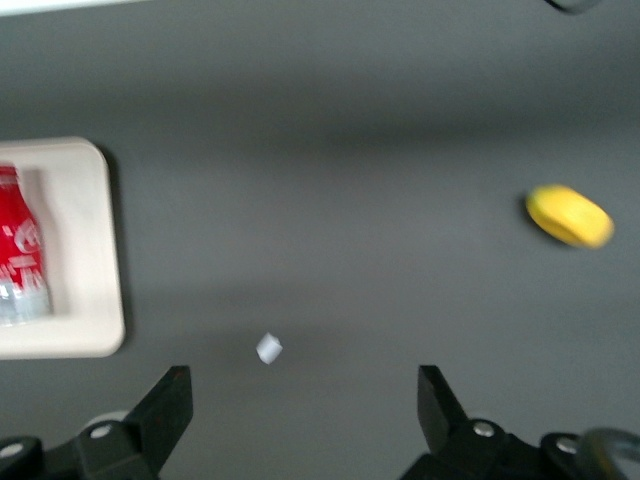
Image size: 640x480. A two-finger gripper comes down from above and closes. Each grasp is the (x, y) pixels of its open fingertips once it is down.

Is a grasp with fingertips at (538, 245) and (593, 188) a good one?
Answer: Yes

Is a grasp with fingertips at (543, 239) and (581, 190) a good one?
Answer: Yes

